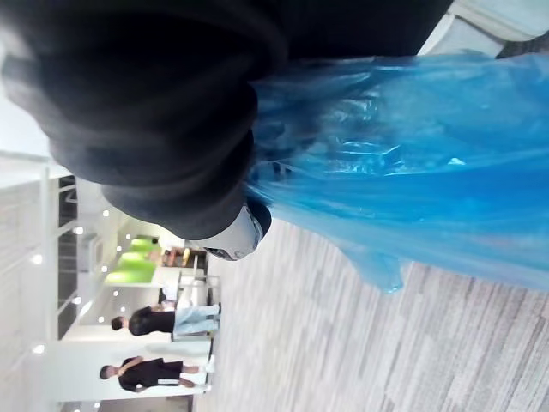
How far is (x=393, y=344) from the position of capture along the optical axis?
2.714 ft

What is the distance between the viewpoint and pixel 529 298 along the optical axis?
0.508 meters

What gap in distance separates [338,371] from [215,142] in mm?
1188

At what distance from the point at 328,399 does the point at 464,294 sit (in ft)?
2.464

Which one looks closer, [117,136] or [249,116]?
[249,116]

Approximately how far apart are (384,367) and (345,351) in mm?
190

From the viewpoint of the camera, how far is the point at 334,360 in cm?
106.9

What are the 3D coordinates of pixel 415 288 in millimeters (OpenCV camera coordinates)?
(440, 217, 771)

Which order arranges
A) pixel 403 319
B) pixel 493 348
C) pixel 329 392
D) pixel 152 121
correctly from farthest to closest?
pixel 329 392 > pixel 403 319 > pixel 493 348 > pixel 152 121

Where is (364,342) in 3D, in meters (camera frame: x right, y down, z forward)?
(0.351, 0.456, 0.935)

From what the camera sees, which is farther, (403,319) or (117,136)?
(403,319)

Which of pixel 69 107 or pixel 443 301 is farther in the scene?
pixel 443 301

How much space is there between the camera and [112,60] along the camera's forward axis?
8.7cm

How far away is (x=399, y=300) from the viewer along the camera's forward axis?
2.696 ft

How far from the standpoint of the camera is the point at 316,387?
1.152 m

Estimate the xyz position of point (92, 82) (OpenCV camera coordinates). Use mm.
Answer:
(-74, -56, 108)

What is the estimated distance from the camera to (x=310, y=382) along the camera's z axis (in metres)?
1.205

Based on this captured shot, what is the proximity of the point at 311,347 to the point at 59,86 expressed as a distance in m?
1.357

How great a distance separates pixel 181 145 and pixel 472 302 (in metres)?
0.764

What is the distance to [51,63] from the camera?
117 millimetres

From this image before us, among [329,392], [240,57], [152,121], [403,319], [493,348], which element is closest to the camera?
[240,57]

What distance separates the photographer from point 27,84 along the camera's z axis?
0.409 feet

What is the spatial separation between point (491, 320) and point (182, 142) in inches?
29.68
